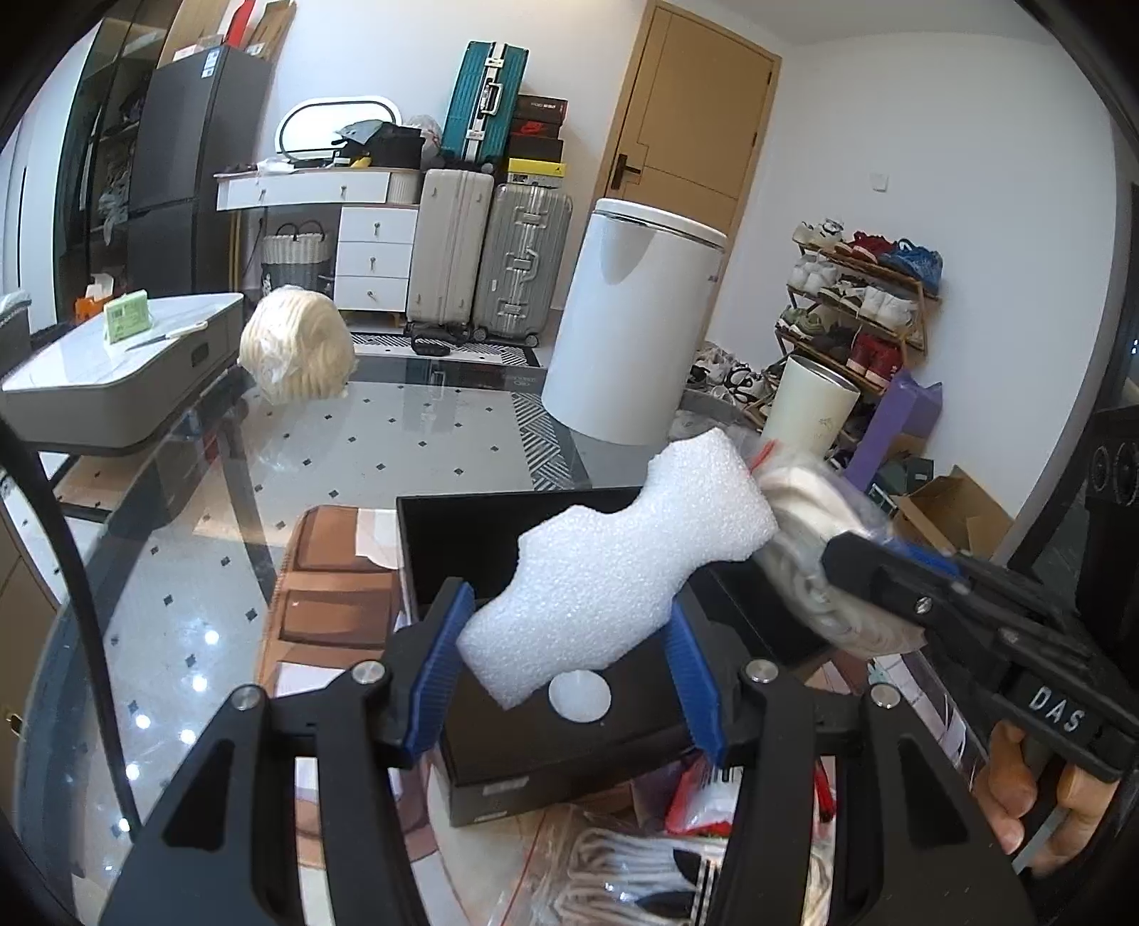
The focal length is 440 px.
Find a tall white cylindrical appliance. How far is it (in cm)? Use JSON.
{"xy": [646, 274], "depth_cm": 34.1}
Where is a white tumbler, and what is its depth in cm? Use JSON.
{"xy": [812, 403], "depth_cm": 36.6}
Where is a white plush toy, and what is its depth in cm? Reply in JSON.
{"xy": [298, 352], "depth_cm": 31.3}
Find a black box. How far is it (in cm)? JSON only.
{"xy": [642, 737], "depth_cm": 10.7}
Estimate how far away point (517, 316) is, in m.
1.867
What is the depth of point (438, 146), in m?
1.439
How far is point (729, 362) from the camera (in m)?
2.179
